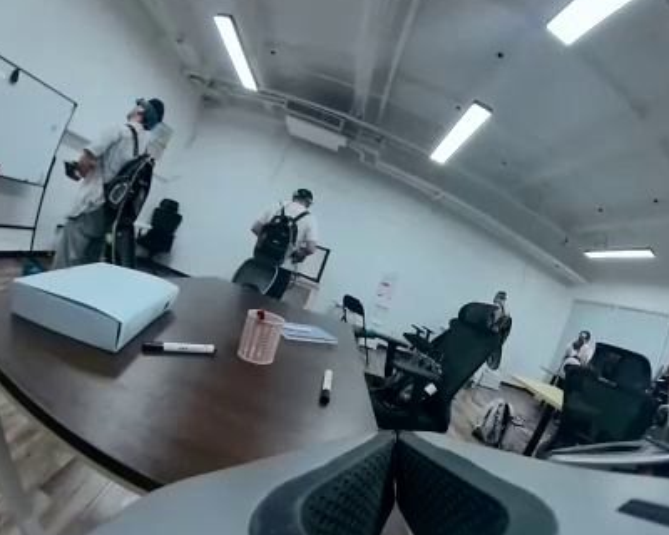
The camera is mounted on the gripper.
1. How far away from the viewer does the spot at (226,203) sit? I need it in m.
4.157
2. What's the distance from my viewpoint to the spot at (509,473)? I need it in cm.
4.6
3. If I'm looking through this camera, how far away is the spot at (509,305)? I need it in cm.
409.6
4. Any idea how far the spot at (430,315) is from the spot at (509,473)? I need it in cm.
443.3
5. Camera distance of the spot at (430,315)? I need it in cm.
410.6
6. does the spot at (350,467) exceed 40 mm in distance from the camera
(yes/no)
yes
